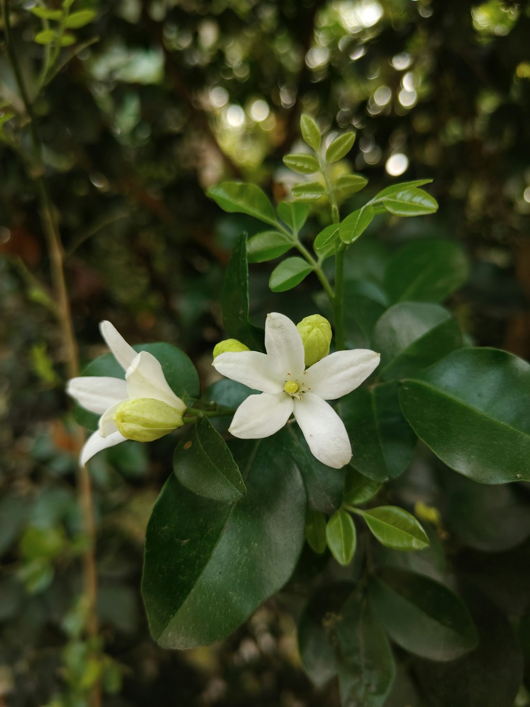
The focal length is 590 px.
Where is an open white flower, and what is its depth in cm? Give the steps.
Pixel: (296, 389)
Endpoints: (222, 354), (349, 441)
Size in the image = sqrt((349 - 222)**2 + (441 - 354)**2) = 154 px
True size ~ 3.2 cm
Distance from the camera = focal length * true size / size in the image = 590 * 3.2 / 154 = 12.3 cm
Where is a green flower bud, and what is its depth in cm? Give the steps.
Pixel: (146, 419)
Endpoints: (114, 418), (182, 419)
Size in the image = sqrt((182 - 114)**2 + (419 - 418)**2) = 68 px
True size ~ 1.4 cm
Distance from the camera = focal length * true size / size in the image = 590 * 1.4 / 68 = 12.1 cm
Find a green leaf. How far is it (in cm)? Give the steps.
Pixel: (222, 549)
Endpoints: (157, 640), (288, 441)
Size in the image = sqrt((288 - 157)**2 + (640 - 441)**2) = 238 px
True size ~ 5.0 cm
Distance from the camera = focal length * true size / size in the image = 590 * 5.0 / 238 = 12.4 cm
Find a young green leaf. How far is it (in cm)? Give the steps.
Pixel: (208, 464)
Endpoints: (187, 428), (232, 502)
Size in the image = sqrt((232 - 187)**2 + (502 - 428)**2) = 87 px
True size ~ 1.8 cm
Distance from the camera = focal length * true size / size in the image = 590 * 1.8 / 87 = 12.2 cm
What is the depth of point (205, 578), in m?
0.122
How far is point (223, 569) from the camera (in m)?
0.122
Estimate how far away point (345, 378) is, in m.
0.121
